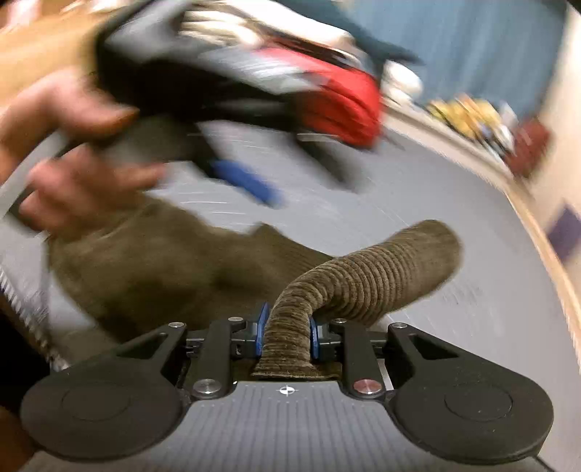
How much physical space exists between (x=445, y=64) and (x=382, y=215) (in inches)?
64.20

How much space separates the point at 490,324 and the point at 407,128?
110.1 centimetres

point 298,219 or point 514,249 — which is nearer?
point 298,219

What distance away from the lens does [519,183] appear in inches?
41.26

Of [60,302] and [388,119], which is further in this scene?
[388,119]

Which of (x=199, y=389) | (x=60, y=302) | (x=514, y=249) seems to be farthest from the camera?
(x=514, y=249)

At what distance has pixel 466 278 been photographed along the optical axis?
1.547 feet

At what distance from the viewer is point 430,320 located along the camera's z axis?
0.370 metres

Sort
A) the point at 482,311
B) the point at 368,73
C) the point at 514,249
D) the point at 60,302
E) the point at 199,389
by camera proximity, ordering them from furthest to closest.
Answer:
the point at 368,73 → the point at 514,249 → the point at 482,311 → the point at 60,302 → the point at 199,389

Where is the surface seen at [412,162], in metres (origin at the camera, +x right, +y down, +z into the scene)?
(0.454, -0.298, 0.900)

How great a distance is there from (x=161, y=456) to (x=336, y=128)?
3.066ft

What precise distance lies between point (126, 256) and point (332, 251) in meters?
0.310

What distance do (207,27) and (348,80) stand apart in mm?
596

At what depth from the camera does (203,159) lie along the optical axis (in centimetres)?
15.5

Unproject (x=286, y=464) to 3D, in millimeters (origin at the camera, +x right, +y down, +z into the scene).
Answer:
(-1, 38, 35)

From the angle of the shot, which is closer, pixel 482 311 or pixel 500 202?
pixel 482 311

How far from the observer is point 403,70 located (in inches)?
42.85

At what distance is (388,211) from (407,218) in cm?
5.1

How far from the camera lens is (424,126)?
1.148 meters

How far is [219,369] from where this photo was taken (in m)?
0.065

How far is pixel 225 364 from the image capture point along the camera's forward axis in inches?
2.68

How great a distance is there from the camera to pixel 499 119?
1109mm

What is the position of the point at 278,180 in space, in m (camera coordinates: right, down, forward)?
(-0.023, -0.133, 0.567)
